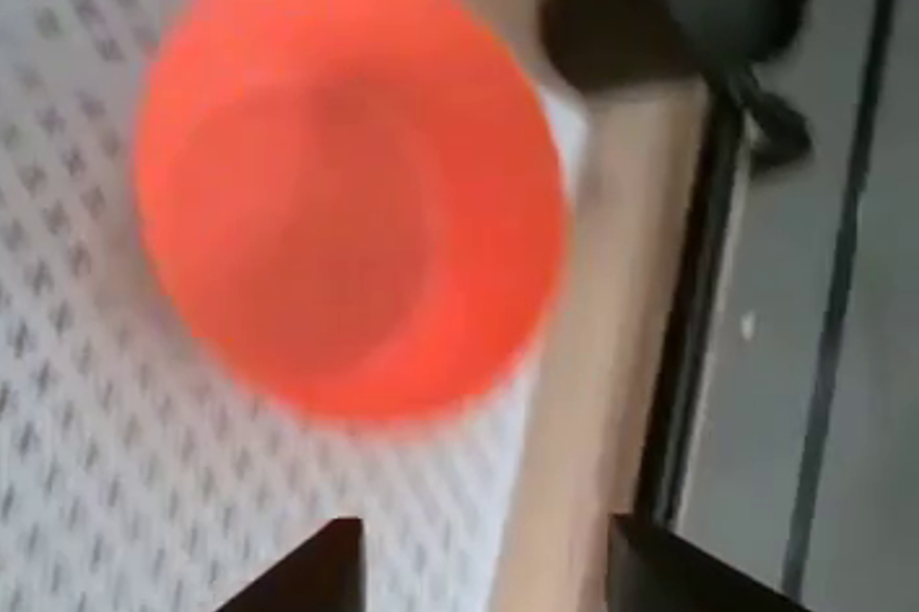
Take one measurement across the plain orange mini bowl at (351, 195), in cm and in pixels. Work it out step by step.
True size ≈ 12.0 cm
Edges: (141, 222), (553, 154)
Size in pixels = √((553 − 141)² + (222 − 154)²) = 418 px
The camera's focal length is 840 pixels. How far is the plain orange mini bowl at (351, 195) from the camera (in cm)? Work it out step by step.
Distance from the camera = focal length × true size / size in pixels = 840 × 12.0 / 418 = 24.1 cm
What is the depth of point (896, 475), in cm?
205.0
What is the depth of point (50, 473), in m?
0.217
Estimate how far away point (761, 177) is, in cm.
53.9
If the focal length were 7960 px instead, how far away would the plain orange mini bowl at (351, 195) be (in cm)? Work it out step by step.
Distance from the camera = focal length × true size / size in pixels = 7960 × 12.0 / 418 = 228.5 cm
